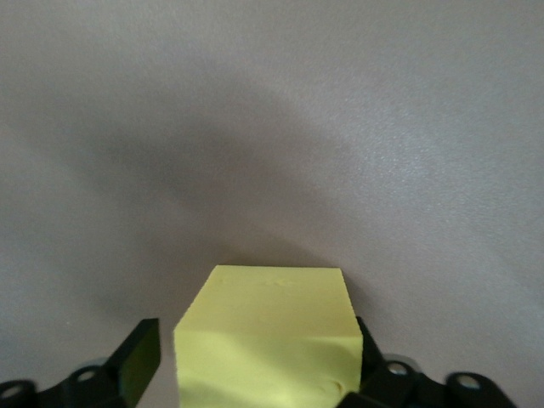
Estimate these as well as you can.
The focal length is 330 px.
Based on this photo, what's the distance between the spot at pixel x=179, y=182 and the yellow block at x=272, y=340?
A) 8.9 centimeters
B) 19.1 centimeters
A)
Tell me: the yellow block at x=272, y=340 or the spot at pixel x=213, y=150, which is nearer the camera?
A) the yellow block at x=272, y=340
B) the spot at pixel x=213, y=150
A)
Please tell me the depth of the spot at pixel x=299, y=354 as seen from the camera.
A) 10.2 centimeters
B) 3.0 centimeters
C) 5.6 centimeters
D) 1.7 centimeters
A)
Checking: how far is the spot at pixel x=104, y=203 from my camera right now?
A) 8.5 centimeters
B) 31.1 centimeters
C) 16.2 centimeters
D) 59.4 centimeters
C)
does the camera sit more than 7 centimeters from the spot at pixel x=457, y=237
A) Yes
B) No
A)
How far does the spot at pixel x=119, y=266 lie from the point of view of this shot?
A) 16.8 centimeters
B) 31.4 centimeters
A)
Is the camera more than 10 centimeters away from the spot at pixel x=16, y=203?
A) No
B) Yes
B)
